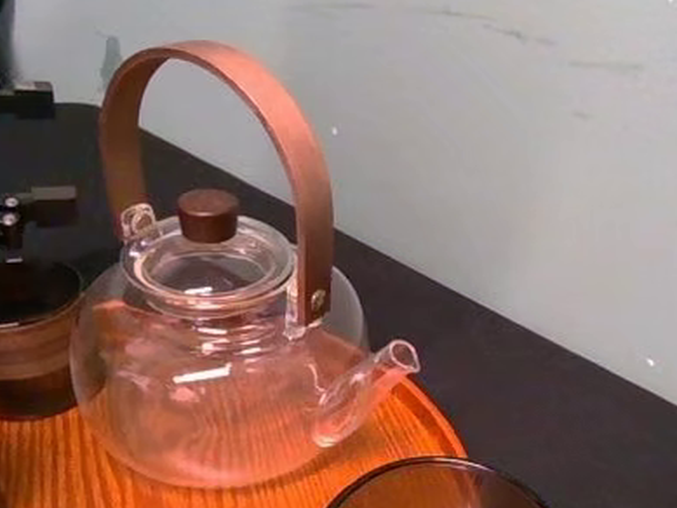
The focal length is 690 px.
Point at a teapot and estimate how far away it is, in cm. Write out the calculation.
Pixel: (221, 362)
Edge pixels: (109, 85), (289, 470)
Span in the image = sqrt((289 - 109)^2 + (470 - 85)^2) = 425 px
Real span ≈ 18.6 cm
Distance from the camera = focal length * real span / span in the image = 690 * 18.6 / 425 = 30.2 cm
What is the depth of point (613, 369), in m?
0.45
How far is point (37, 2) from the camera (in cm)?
80.8
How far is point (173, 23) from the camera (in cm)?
63.6
